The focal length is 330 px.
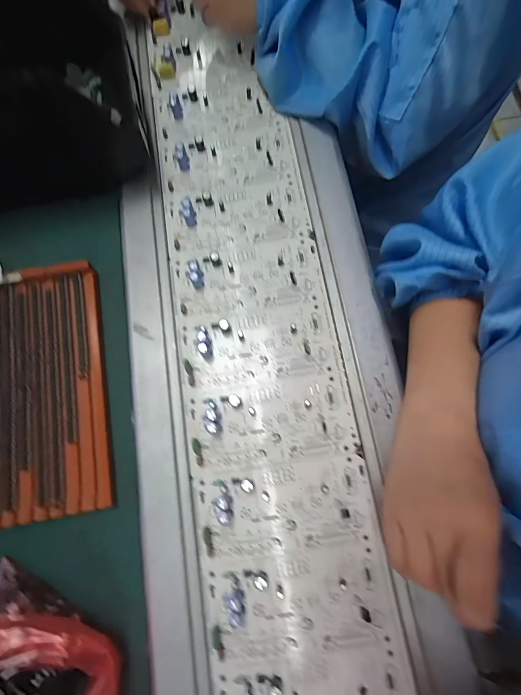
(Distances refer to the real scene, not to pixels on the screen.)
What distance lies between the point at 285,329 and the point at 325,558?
0.696ft

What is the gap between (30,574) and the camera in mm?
255

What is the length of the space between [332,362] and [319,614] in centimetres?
21.9

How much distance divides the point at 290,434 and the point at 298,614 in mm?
149

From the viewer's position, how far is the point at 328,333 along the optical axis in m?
0.329

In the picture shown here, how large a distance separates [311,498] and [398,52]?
422 millimetres

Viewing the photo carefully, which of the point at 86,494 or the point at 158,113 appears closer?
the point at 86,494

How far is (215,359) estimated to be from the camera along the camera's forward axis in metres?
0.325

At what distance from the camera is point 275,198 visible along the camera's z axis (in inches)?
15.16

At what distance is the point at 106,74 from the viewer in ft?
1.296

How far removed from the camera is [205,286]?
0.351 meters

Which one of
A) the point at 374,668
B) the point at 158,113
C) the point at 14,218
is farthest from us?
the point at 158,113

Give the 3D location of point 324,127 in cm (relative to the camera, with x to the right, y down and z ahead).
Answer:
(7.2, -23.8, 39.3)

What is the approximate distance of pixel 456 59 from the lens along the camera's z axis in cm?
33.0

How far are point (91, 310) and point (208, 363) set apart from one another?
130 mm

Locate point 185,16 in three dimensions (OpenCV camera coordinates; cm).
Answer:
(-9.6, -42.2, 48.0)

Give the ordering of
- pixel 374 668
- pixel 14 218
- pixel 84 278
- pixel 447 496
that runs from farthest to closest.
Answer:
pixel 14 218
pixel 84 278
pixel 374 668
pixel 447 496

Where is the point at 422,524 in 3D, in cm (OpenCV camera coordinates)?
(10.5, 11.6, 19.7)

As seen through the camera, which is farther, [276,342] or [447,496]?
[276,342]

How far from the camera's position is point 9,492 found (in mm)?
269

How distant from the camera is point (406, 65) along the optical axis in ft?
1.114

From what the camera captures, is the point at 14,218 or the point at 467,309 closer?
the point at 467,309

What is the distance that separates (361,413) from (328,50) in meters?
0.370
